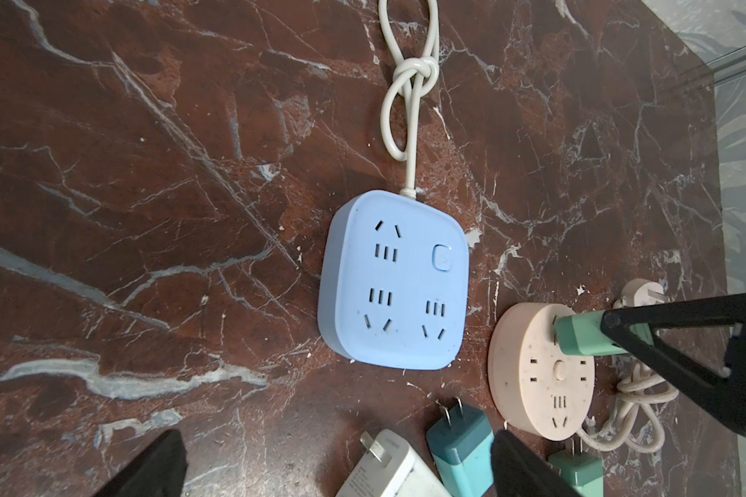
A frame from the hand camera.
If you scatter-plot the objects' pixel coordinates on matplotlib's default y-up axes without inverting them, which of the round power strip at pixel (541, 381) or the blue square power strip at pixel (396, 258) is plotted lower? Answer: the blue square power strip
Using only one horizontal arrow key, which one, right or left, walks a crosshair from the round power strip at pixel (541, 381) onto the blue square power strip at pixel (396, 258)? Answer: left
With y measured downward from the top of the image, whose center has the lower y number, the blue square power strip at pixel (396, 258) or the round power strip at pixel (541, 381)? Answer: the blue square power strip
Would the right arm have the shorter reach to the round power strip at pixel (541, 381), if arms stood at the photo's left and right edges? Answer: yes
